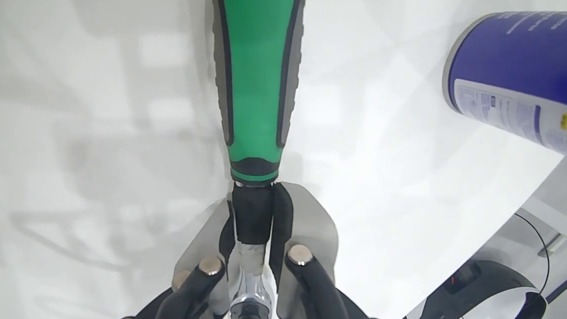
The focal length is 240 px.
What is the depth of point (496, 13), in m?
0.091
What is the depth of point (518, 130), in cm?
8.3
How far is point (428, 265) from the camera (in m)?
0.177
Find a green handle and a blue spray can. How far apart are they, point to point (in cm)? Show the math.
Green handle: at (256, 10), depth ≈ 5.9 cm
Blue spray can: at (508, 55), depth ≈ 7.7 cm
Difference across the image ≈ 9.1 cm
Depth difference = 7.7 − 5.9 = 1.8 cm
Straight-line distance = √(difference across the image² + depth difference²) = √(9.1² + 1.8²) = 9.3 cm
